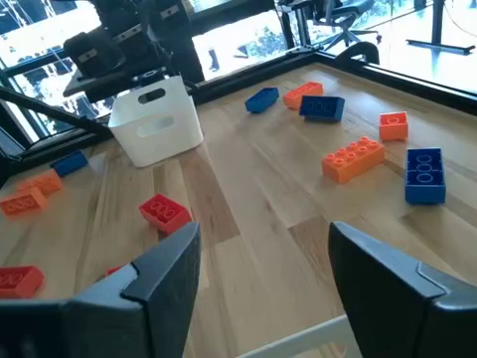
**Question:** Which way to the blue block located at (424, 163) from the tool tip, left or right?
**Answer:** Right, that's it.

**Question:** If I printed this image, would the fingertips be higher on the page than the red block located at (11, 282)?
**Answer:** Yes.

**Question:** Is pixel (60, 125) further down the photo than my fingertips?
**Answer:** No.

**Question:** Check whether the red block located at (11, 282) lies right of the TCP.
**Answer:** No.

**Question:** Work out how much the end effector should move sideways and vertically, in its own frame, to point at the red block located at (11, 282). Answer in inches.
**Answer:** The alignment correction needed for the red block located at (11, 282) in the gripper frame is 9.8 in left and 6.4 in down.

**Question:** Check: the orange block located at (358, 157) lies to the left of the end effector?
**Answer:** No.

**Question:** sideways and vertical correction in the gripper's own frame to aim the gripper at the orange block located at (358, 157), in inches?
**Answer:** Move the gripper 4.8 in right and 1.8 in down.

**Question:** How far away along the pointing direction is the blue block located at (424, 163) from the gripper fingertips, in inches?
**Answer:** Approximately 8.0 in.

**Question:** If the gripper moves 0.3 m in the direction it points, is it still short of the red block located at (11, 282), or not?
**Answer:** No.

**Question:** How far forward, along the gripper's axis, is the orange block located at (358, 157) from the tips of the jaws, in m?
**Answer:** 0.248 m forward.

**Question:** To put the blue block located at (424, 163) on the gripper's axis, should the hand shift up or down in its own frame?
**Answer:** In the end effector's frame, pointing straight at the blue block located at (424, 163) requires the gripper to move down.

